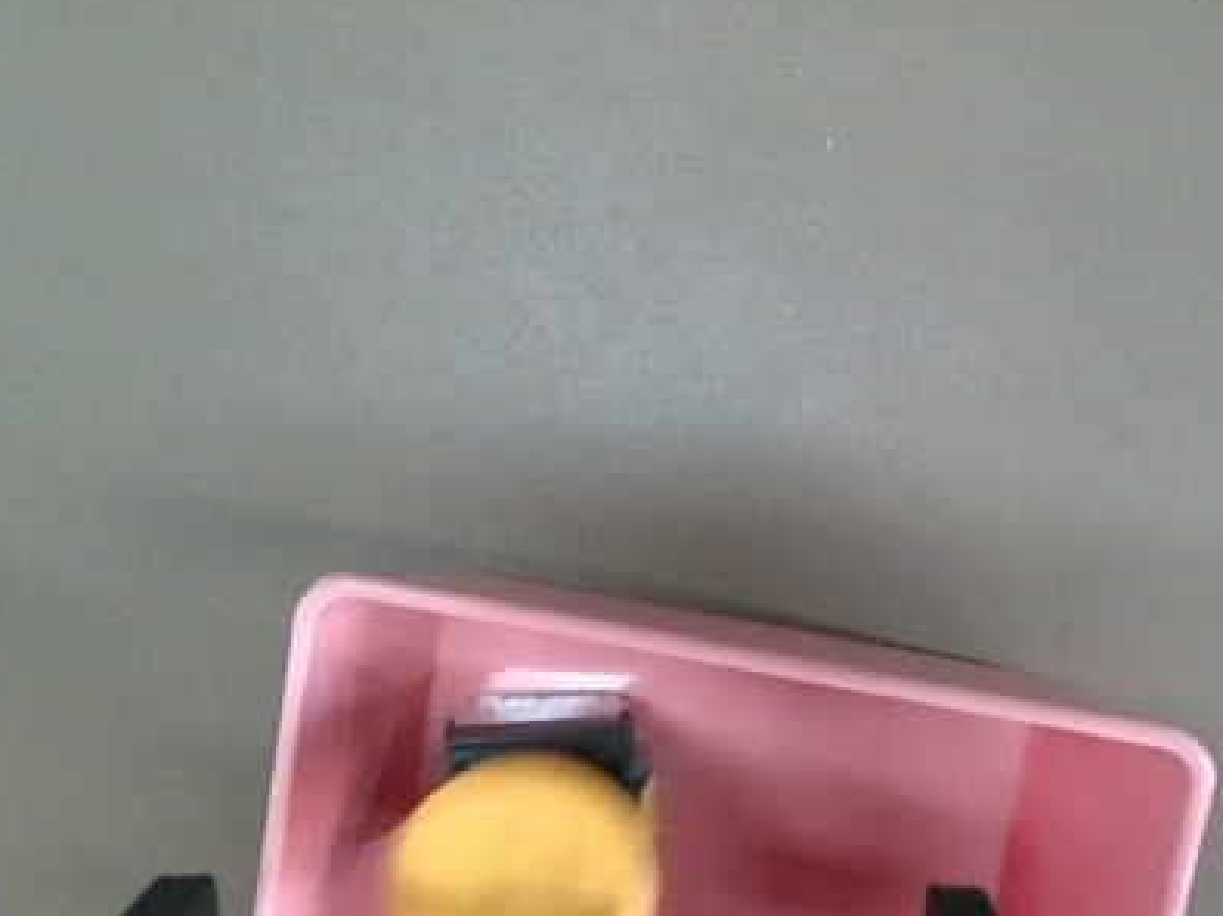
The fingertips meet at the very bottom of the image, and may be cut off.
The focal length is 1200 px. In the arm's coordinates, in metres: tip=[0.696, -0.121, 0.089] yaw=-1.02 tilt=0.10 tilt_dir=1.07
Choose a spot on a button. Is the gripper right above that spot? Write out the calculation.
Button: at (524, 886)
Where the gripper would land: (593, 873)
Offset right in the picture: about -0.010 m
Offset up in the picture: about -0.002 m
Picture right, in the arm's axes = (cos(yaw), sin(yaw)) = (cos(-1.02), sin(-1.02)) = (0.523, -0.852)
Picture up, in the arm's axes = (-sin(yaw), cos(yaw)) = (0.852, 0.523)
Move = offset right * picture right + offset up * picture up = -0.010 * (0.523, -0.852) + (-0.002) * (0.852, 0.523) = (-0.007, 0.007) m
Goal = tip + move = (0.696, -0.121) + (-0.007, 0.007) = (0.689, -0.114) m
Length of the move = sqrt((-0.007)^2 + 0.007^2) = 0.010 m
Lined up (within 0.02 m)? 0.010 < 0.02, so yes
